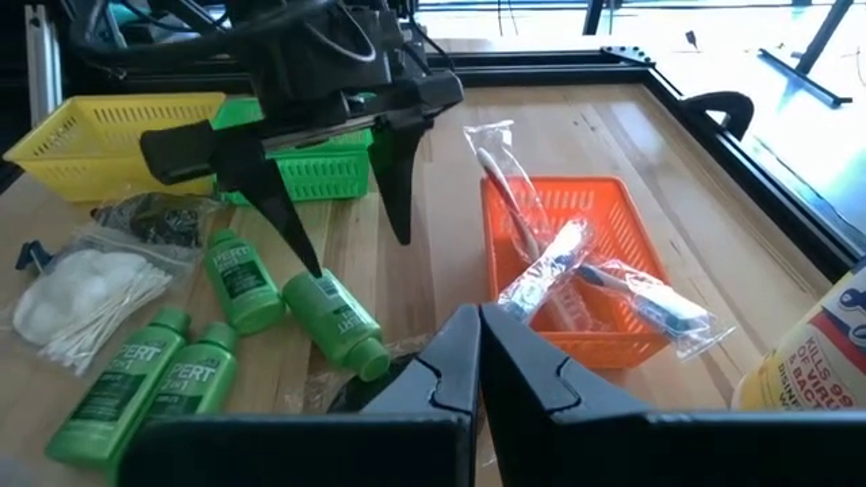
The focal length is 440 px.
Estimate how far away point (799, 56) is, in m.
2.793
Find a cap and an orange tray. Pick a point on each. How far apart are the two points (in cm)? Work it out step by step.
Cap: at (368, 357), depth: about 26.4 cm
Orange tray: at (593, 198), depth: about 35.1 cm
Difference across the image: about 19.7 cm
Depth difference = 35.1 - 26.4 = 8.7 cm
Straight-line distance = sqrt(difference across the image^2 + depth difference^2) = sqrt(19.7^2 + 8.7^2) = 21.5 cm
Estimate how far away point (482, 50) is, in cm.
63.6
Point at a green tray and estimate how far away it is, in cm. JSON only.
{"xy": [326, 168], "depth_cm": 37.8}
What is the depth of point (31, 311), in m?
0.287
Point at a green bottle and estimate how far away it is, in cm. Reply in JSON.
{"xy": [88, 441], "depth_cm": 22.7}
